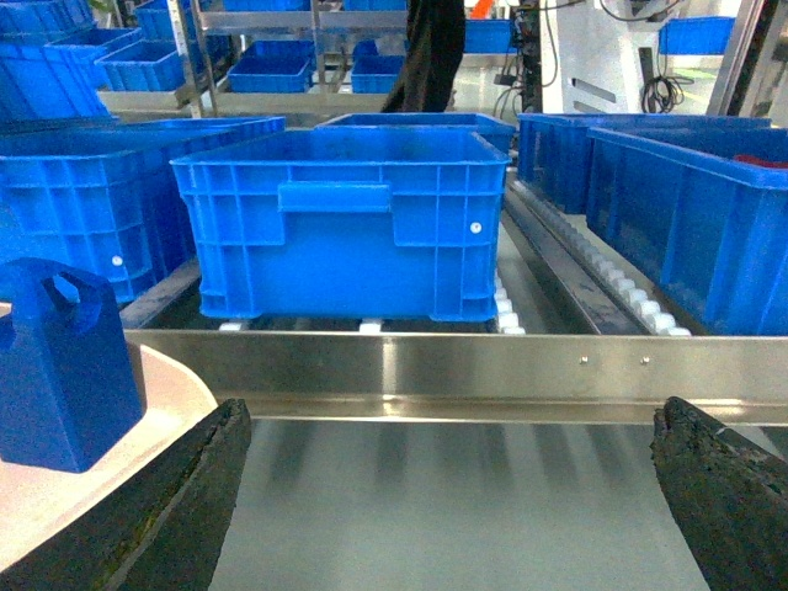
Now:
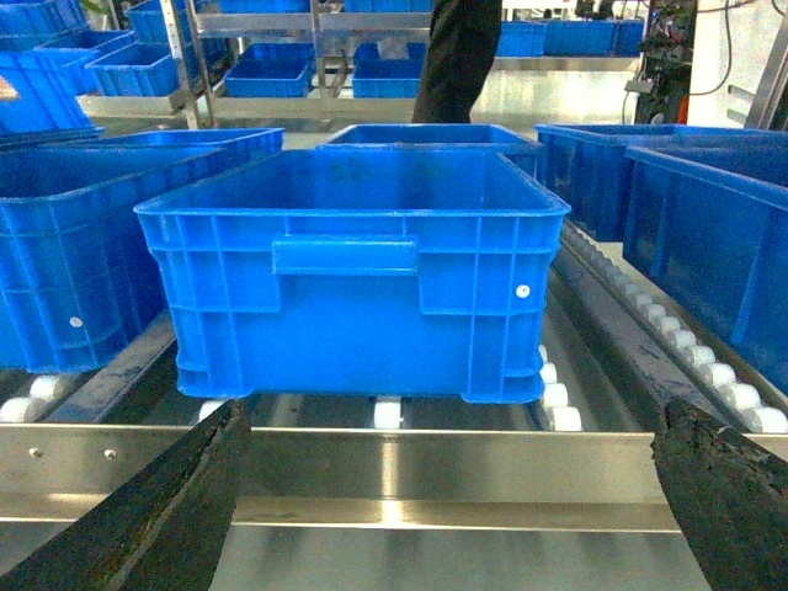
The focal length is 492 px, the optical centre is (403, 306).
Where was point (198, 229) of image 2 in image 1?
[220, 177]
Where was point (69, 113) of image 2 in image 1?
[89, 103]
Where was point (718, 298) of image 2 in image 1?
[653, 250]
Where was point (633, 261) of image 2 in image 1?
[595, 230]
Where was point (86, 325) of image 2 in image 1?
[125, 263]
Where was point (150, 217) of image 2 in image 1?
[182, 167]
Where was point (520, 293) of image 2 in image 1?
[473, 229]
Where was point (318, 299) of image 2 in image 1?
[314, 234]
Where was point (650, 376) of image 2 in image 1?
[583, 301]
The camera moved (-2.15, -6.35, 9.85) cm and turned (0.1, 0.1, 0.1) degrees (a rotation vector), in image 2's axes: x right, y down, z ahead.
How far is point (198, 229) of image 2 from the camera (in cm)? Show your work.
Match in image 1: (220, 177)
Lens distortion: small
With the camera's turn undone = (220, 177) rotated by (-0.1, -0.1, -0.1) degrees = (219, 178)
Shift in y = 178 - 229 = -51 px
Pixels from centre = 178 - 306 = -128 px
Depth = (focal length * move down - pixels from centre * move ahead) / shift = (492 * (-6.35) - (-128) * 9.85) / (-51) = (-3124.2 - (-1260.8)) / (-51) = -1863.4 / (-51) = 36.5 cm
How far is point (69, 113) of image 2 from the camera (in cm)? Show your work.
Match in image 1: (89, 103)
Lens distortion: small
With the camera's turn undone = (89, 103) rotated by (-0.1, -0.1, -0.1) degrees = (88, 104)
Shift in x = 88 - 69 = 19 px
Pixels from centre = 88 - 403 = -315 px
Depth = (focal length * move right - pixels from centre * move ahead) / shift = (492 * (-2.15) - (-315) * 9.85) / 19 = (-1057.8 - (-3102.75)) / 19 = 2044.95 / 19 = 107.6 cm
